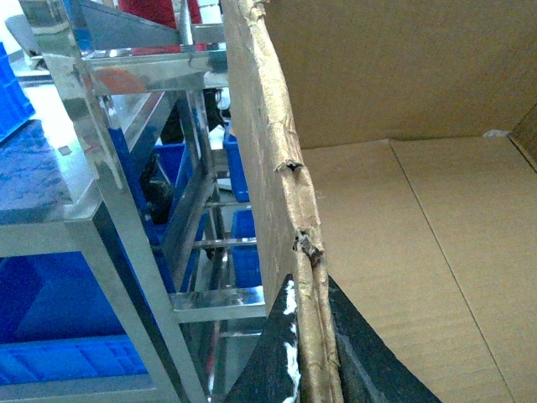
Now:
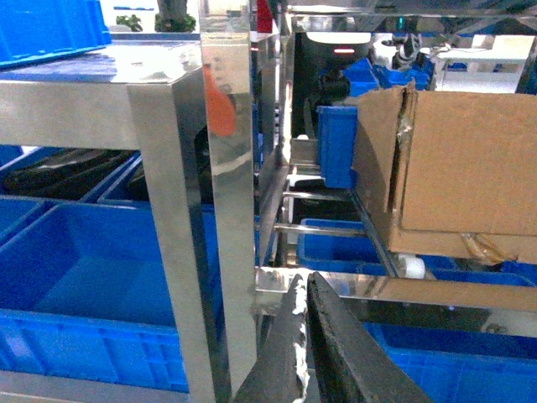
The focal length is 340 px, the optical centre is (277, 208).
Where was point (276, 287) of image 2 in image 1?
[188, 308]
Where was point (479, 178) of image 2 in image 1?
hidden
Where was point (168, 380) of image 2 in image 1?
[134, 367]
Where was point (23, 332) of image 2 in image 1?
[14, 356]
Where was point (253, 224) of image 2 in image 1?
[163, 277]
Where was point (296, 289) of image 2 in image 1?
on the gripper
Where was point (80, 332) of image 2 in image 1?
[61, 349]
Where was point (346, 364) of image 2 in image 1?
on the gripper
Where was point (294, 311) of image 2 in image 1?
on the gripper
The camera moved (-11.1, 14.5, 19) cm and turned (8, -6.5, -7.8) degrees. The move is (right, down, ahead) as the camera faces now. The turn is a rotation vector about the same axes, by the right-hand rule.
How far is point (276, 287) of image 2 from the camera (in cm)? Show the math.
In image 1: (188, 308)
Lens distortion: small
With the camera's turn undone = (188, 308) rotated by (-8, 6.5, 7.8) degrees = (209, 348)
Disparity in x = 209 − 276 = -67 px
Pixels from centre = 209 − 277 = -68 px
Depth = (focal length × move right − pixels from centre × move ahead) ÷ disparity = (340 × (-11.1) − (-68) × 19) ÷ (-67) = (-3774 − (-1292)) ÷ (-67) = -2482 ÷ (-67) = 37.0 cm
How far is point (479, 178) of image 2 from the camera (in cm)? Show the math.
In image 1: hidden, so can't triangulate
Estimated depth ≈ 37.2 cm
